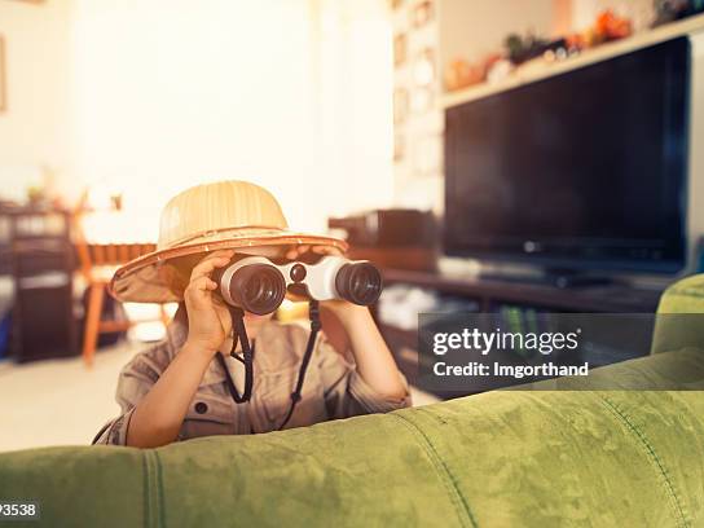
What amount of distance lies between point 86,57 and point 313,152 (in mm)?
1700

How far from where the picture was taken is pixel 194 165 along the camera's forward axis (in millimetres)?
4174

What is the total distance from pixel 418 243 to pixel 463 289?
88cm

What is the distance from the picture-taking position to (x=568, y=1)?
9.25 ft

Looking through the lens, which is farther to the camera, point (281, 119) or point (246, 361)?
point (281, 119)

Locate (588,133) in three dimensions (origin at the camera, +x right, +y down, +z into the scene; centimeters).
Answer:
(82, -45, 206)

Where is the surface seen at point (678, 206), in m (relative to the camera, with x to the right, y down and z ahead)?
(0.98, -0.17, 1.78)

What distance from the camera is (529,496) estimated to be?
42 cm

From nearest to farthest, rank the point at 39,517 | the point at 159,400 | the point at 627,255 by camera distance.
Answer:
the point at 39,517, the point at 159,400, the point at 627,255

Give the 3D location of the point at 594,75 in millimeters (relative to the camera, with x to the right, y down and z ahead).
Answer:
(830, -644, 2027)

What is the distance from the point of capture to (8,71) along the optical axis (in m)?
3.85

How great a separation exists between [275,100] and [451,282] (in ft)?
8.66

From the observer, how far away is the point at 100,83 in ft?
13.0

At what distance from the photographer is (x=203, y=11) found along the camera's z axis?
4.19 meters

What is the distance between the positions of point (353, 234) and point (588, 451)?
2.73 metres

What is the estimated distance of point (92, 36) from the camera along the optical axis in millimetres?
3940

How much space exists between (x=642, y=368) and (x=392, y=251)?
2.45 metres

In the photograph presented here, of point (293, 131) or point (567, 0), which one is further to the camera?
point (293, 131)

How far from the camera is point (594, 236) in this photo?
206 cm

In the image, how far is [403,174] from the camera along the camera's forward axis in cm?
348

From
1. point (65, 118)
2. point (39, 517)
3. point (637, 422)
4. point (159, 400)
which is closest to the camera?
point (39, 517)

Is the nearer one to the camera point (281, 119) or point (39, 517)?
point (39, 517)

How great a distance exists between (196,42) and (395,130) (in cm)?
169
